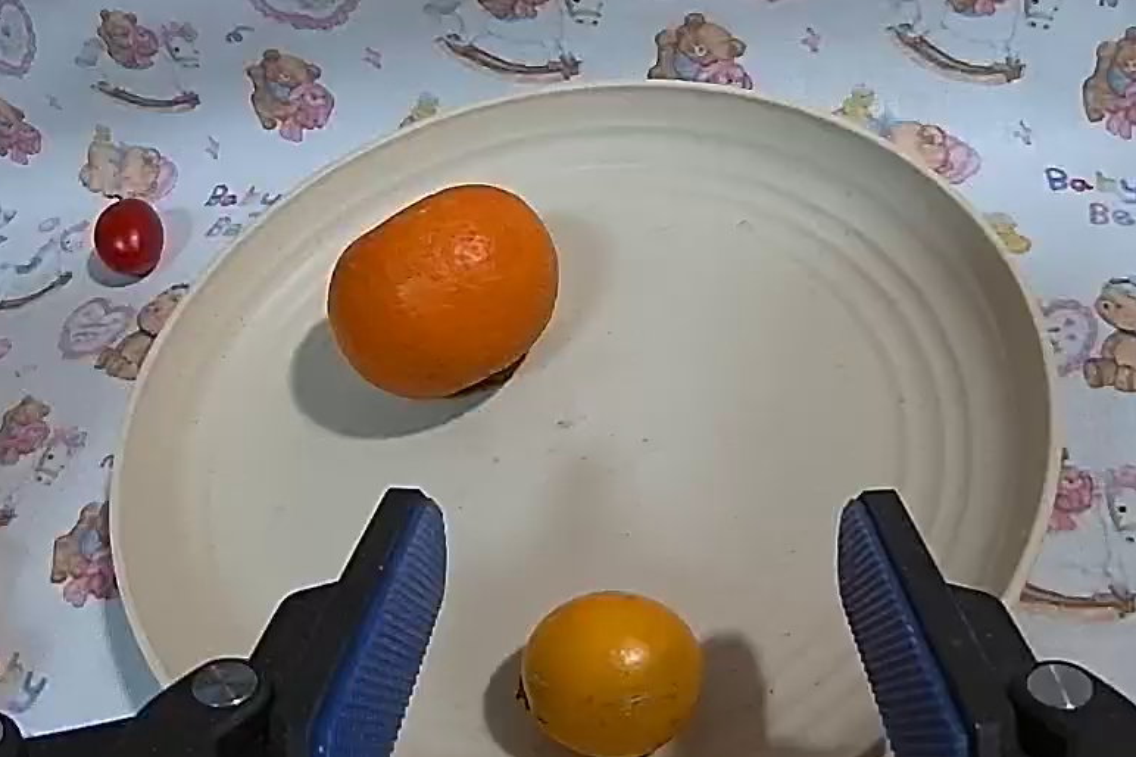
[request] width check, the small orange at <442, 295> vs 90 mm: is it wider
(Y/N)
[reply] N.
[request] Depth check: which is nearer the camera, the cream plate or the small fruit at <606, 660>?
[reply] The small fruit, I think.
